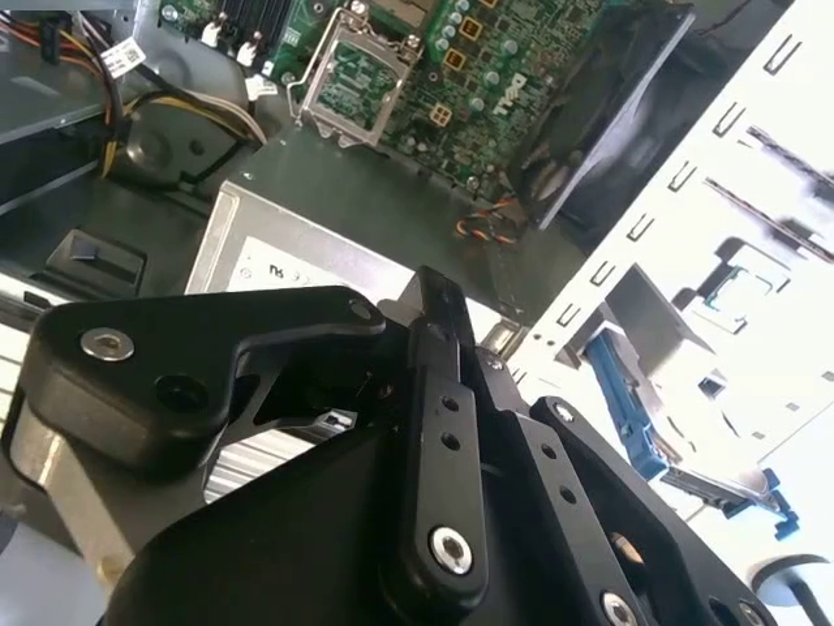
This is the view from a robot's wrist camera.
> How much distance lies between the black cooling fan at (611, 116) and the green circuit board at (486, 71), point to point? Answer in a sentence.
Taking depth into account, the black cooling fan at (611, 116) and the green circuit board at (486, 71) are 14.2 centimeters apart.
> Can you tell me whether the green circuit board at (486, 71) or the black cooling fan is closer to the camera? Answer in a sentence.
Out of the green circuit board at (486, 71) and the black cooling fan, closest to the camera is the black cooling fan.
